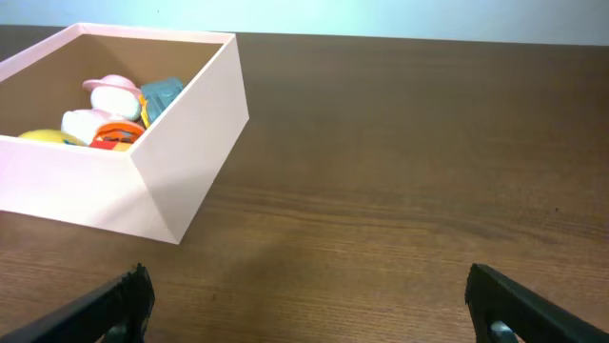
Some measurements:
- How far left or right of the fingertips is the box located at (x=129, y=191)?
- Left by 4.7 inches.
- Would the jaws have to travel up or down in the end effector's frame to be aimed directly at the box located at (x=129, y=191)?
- Down.
